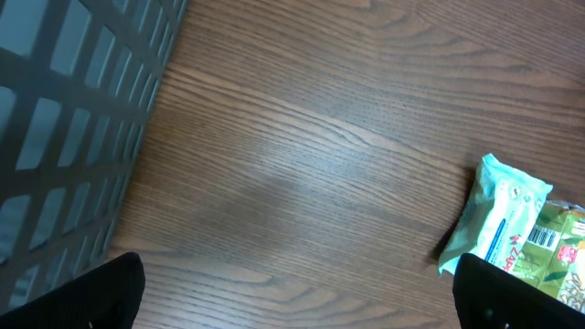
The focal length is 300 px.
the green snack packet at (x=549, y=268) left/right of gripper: right
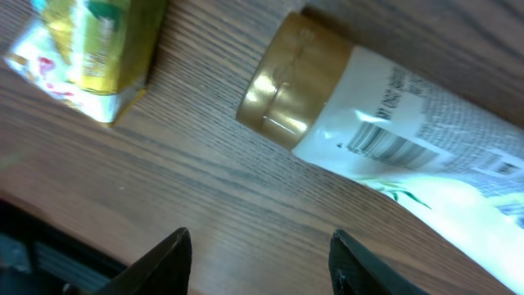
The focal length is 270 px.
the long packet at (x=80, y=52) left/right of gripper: left
